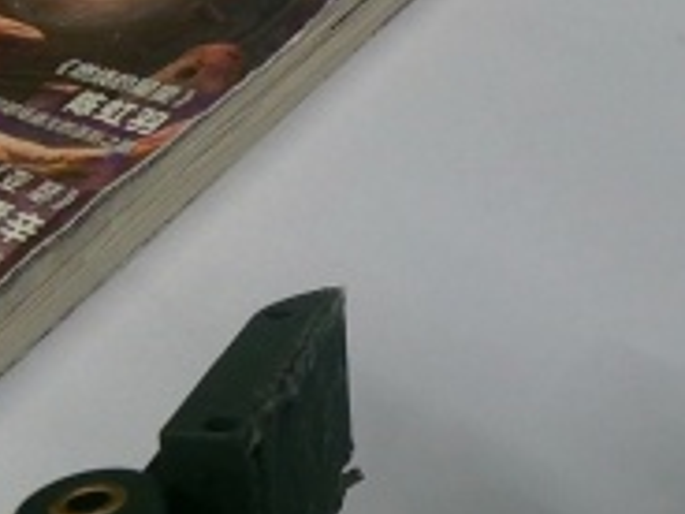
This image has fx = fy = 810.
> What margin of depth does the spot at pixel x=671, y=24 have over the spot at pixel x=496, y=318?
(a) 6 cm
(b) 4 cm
(a) 6 cm
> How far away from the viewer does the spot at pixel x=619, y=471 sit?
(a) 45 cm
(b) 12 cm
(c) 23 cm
(b) 12 cm
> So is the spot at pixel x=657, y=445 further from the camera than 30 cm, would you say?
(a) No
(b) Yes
(a) No
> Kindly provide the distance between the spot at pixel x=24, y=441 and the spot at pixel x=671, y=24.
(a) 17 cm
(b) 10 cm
(a) 17 cm
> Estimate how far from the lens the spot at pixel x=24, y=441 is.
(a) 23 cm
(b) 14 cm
(b) 14 cm
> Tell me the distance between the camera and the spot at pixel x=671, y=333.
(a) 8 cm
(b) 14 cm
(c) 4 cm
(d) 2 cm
(b) 14 cm
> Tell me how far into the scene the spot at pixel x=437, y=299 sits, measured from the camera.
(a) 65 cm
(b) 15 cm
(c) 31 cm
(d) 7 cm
(b) 15 cm
